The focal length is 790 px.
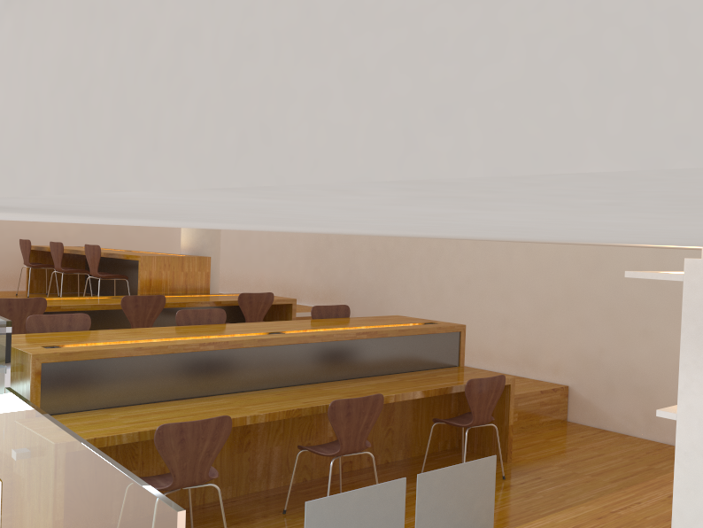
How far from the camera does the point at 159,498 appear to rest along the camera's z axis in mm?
2300

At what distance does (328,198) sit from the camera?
10.0 inches

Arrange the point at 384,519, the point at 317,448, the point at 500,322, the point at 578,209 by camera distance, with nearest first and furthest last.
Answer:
the point at 578,209, the point at 384,519, the point at 317,448, the point at 500,322

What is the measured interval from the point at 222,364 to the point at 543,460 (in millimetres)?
2492

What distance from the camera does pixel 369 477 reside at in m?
5.07

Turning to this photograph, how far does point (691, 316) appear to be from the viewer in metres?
1.80

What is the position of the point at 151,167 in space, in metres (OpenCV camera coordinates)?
(-0.06, -0.03, 0.25)

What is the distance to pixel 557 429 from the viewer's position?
656 centimetres

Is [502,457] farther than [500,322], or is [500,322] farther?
[500,322]

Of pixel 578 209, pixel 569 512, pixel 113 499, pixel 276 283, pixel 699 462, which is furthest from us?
pixel 276 283

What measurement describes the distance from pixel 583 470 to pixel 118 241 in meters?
7.90

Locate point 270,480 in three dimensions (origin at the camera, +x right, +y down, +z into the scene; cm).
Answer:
(-49, 131, 480)

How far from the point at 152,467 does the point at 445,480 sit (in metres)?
1.93

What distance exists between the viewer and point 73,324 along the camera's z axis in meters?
4.92

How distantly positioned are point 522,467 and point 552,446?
669mm

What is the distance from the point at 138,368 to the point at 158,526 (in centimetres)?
206

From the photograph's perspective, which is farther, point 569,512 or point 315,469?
point 315,469

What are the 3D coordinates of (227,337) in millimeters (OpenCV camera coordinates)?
(-764, 449, 4869)

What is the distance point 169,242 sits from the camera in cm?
1181

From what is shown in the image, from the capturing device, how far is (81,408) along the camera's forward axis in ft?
13.3

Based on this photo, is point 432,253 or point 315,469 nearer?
point 315,469

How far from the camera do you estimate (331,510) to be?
2653 mm

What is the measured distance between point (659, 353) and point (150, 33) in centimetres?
655
